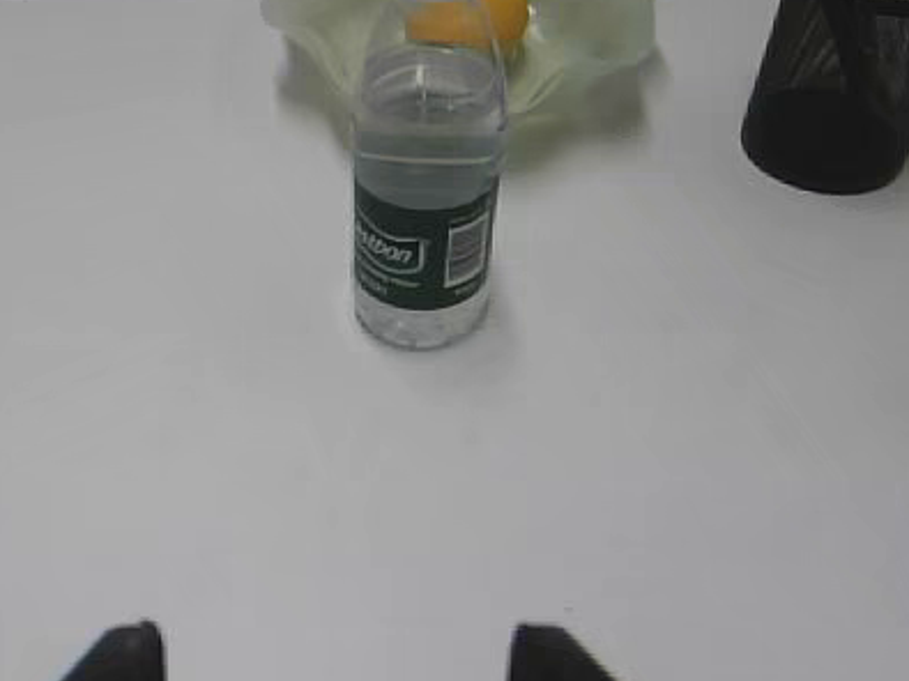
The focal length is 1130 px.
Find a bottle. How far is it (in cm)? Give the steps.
Position in the image: (431, 88)
Edge pixels: (353, 127), (505, 127)
Span in the image = 505 - 353 = 152 px
Real span ~ 5.5 cm
Depth = focal length * real span / span in the image = 1130 * 5.5 / 152 = 40.9 cm
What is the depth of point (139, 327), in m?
0.496
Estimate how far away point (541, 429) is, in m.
0.452
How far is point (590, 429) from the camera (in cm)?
45.1
